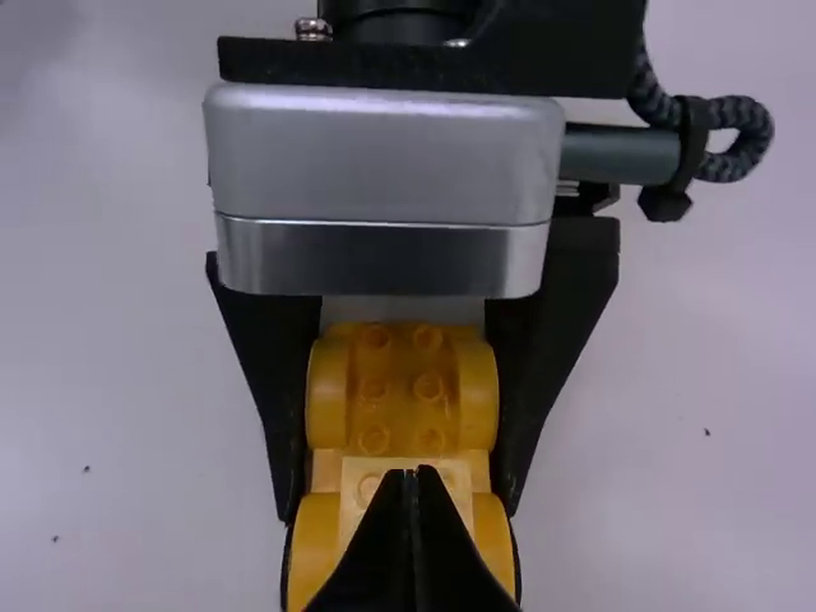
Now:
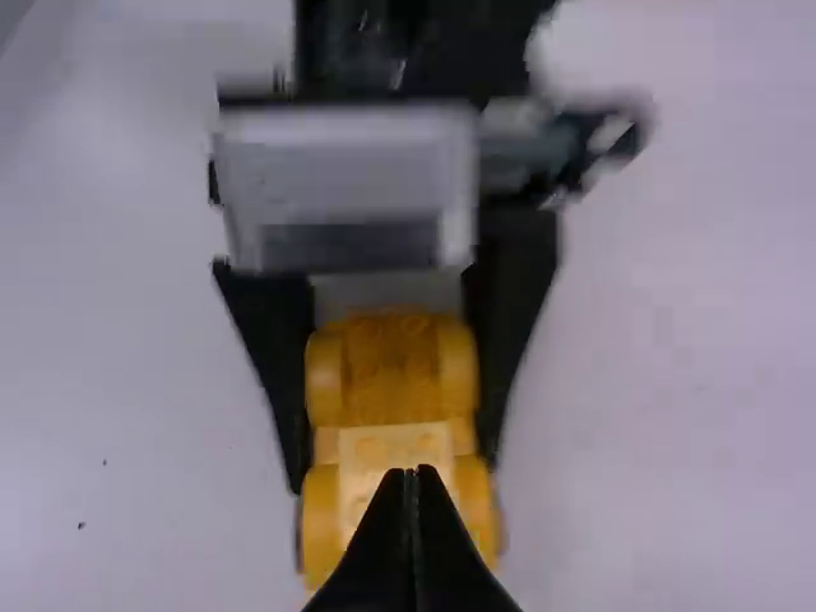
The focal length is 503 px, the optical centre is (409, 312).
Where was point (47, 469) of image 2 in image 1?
[22, 472]
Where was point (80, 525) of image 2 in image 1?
[55, 539]
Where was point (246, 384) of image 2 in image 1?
[248, 394]
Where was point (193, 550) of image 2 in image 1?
[177, 577]
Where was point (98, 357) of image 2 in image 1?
[88, 350]
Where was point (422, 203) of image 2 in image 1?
moved
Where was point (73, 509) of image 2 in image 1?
[47, 520]
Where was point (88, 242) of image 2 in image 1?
[85, 220]
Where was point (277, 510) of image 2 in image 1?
[272, 540]
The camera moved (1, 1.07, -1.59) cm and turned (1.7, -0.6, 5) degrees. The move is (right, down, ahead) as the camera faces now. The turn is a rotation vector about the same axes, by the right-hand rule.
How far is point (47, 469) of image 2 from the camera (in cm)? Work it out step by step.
Same point in image 1: (22, 472)
Lens distortion: small
Corrected for the turn = (22, 472) rotated by (-1.7, 0.6, -5) degrees = (42, 520)
Disparity in y = 520 − 469 = 51 px
Pixels from centre = 520 − 312 = 208 px
Depth = (focal length × move down − pixels from centre × move ahead) / disparity = (503 × 1.07 − 208 × (-1.59)) / 51 = (538.21 − (-330.72)) / 51 = 868.93 / 51 = 17.0 cm
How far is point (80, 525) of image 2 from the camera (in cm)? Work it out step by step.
Same point in image 1: (55, 539)
Lens distortion: small
Corrected for the turn = (55, 539) rotated by (-1.7, 0.6, -5) degrees = (80, 586)
Disparity in y = 586 − 525 = 61 px
Pixels from centre = 586 − 312 = 274 px
Depth = (focal length × move down − pixels from centre × move ahead) / disparity = (503 × 1.07 − 274 × (-1.59)) / 61 = (538.21 − (-435.66)) / 61 = 973.87 / 61 = 16.0 cm
